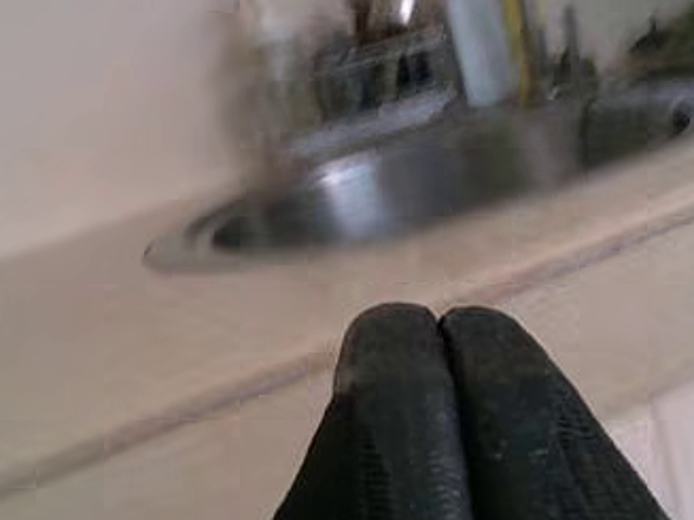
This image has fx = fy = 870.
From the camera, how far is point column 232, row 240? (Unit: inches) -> I'd estimate 27.5 inches.
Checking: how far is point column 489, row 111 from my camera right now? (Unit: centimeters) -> 86.7 centimeters or so.
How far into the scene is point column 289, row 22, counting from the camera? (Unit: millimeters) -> 879 millimeters, roughly.
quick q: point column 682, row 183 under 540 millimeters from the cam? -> yes
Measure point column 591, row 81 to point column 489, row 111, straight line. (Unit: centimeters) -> Close to 12.6 centimeters.
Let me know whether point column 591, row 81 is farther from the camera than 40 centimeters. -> yes
